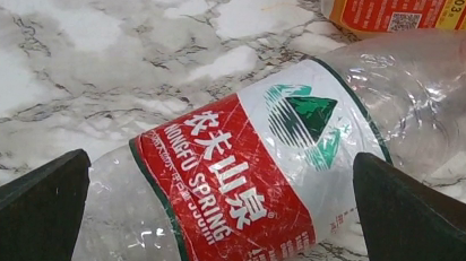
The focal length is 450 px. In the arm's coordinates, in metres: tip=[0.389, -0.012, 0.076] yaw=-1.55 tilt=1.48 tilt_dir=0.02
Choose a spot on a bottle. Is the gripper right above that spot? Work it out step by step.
Bottle: at (230, 189)
Where the gripper would land: (221, 171)
Gap right in the image: about 0.003 m
Gap up in the image: about -0.006 m
Image right, in the arm's axes = (cos(yaw), sin(yaw)) = (cos(-1.55), sin(-1.55)) = (0.021, -1.000)
Image up, in the arm's axes = (-sin(yaw), cos(yaw)) = (1.000, 0.021)
Move = gap right * image right + gap up * image up = 0.003 * (0.021, -1.000) + (-0.006) * (1.000, 0.021) = (-0.006, -0.003) m
New position = tip + move = (0.389, -0.012) + (-0.006, -0.003) = (0.383, -0.015) m
Distance to move = sqrt((-0.006)^2 + (-0.003)^2) = 0.007 m
Lined up (within 0.02 m)? 0.007 < 0.02, so yes
